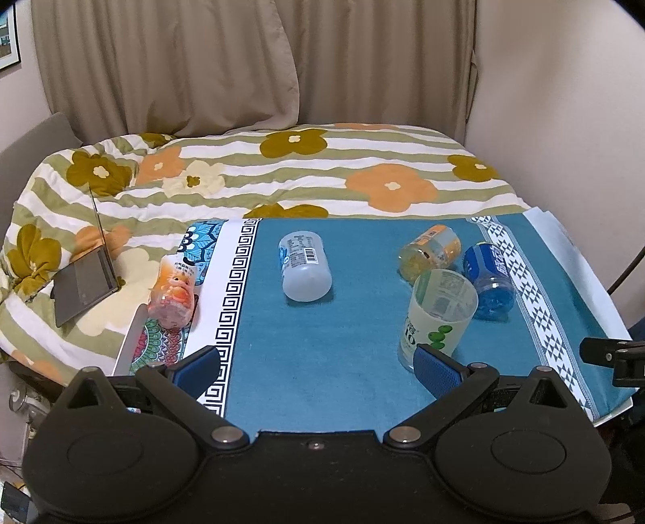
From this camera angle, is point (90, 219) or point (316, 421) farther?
point (90, 219)

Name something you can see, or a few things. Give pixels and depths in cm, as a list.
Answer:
- flowered quilt (281, 173): 95.7 cm
- teal cloth (322, 343): 34.1 cm
- orange-red cup (173, 294): 32.4 cm
- grey laptop (84, 282): 65.0 cm
- orange cup (429, 251): 35.2 cm
- blue cup (489, 277): 32.1 cm

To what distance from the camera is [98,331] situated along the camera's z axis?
1.854 feet

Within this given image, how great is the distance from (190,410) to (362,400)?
0.838 ft

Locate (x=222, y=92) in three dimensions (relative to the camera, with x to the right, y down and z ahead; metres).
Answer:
(-0.439, -0.870, 1.160)

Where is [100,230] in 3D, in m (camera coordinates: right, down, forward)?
(-0.683, -0.155, 0.765)

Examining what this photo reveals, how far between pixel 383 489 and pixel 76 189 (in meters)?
1.258

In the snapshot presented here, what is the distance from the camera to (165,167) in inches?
41.43

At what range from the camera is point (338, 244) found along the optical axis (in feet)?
1.483

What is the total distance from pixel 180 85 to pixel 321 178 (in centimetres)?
95.5

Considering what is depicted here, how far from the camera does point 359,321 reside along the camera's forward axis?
14.11 inches

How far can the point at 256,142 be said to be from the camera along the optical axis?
110.4 centimetres

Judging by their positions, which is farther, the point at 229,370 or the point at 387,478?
the point at 229,370

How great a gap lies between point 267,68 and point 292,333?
1228 mm

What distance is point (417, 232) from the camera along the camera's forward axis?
47.0 cm

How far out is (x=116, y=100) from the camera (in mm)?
1076

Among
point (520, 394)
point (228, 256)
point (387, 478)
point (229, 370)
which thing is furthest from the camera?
point (228, 256)

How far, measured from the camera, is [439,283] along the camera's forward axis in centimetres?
27.1
